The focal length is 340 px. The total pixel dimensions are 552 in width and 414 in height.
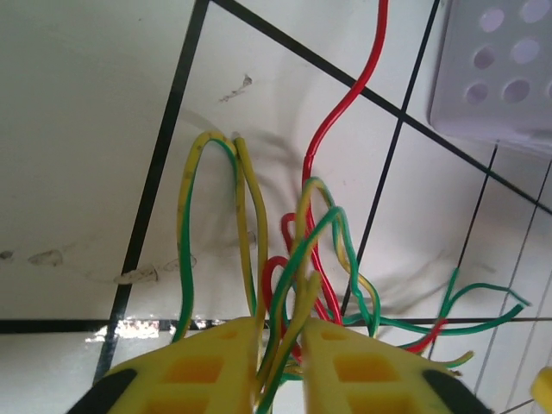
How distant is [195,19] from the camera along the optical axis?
95mm

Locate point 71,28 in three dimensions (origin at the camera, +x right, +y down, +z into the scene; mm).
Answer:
(-48, -42, 79)

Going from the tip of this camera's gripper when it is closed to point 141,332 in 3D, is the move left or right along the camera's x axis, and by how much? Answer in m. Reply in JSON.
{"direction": "left", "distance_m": 0.042}

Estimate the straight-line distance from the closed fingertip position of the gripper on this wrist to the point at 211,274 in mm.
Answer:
33

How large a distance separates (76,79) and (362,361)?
0.093 meters

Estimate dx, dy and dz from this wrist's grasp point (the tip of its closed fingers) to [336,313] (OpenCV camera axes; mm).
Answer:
(25, 11, 53)

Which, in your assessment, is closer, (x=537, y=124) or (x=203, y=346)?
(x=203, y=346)

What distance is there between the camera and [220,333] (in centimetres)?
8.2

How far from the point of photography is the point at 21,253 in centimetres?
8.3

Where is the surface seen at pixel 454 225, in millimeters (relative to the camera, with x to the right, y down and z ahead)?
(107, 10, 203)

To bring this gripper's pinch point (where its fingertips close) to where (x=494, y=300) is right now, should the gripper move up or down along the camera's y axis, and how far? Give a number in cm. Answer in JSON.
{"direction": "down", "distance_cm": 3.8}

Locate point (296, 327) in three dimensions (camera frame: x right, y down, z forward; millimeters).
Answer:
(5, 29, 83)

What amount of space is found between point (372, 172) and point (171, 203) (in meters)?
0.090

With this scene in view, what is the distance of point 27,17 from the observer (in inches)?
2.94

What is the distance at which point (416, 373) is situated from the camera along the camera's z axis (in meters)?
0.063

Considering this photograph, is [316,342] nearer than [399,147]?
Yes

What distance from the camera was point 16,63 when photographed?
75 mm

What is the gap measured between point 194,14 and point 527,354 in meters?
0.429

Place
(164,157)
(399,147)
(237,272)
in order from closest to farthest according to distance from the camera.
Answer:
(164,157) < (237,272) < (399,147)

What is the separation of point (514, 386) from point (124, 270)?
413mm

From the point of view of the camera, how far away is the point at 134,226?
0.319 feet

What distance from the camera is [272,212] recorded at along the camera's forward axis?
12.4cm

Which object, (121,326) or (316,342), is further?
(121,326)

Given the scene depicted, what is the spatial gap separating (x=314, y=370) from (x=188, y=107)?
77 millimetres

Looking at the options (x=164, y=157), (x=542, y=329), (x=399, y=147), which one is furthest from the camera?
(x=542, y=329)

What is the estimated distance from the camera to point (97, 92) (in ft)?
0.280

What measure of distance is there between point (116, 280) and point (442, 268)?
0.183m
